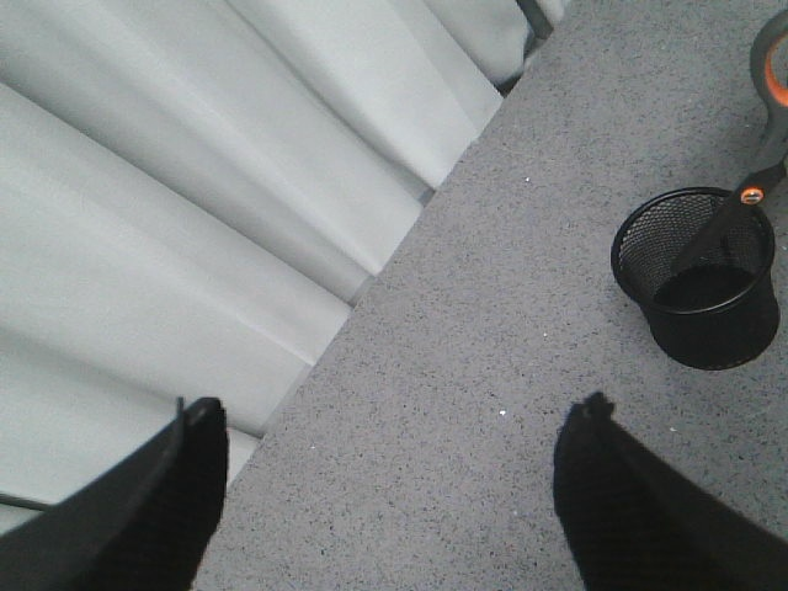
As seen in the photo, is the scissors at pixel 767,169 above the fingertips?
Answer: Yes.
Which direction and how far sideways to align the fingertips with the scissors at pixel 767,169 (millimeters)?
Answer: About 203 mm right, I think.
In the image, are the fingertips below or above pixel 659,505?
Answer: The fingertips appear above pixel 659,505 in the image.
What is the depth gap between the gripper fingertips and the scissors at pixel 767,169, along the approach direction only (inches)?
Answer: Approx. 8.9 in.
